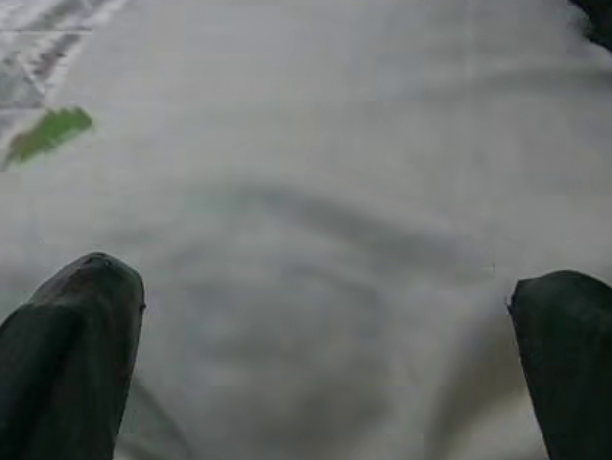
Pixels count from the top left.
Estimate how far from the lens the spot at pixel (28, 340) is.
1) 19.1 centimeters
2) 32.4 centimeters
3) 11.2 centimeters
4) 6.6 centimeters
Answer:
4)
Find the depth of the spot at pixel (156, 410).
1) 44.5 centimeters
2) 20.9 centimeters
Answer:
2)
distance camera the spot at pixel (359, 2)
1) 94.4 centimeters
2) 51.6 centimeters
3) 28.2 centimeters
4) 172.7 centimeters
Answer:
3)
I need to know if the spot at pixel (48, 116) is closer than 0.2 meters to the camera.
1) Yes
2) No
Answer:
2)
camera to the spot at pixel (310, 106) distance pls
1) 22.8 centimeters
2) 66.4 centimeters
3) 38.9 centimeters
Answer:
1)
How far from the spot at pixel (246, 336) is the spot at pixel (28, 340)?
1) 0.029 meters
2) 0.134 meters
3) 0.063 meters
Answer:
2)
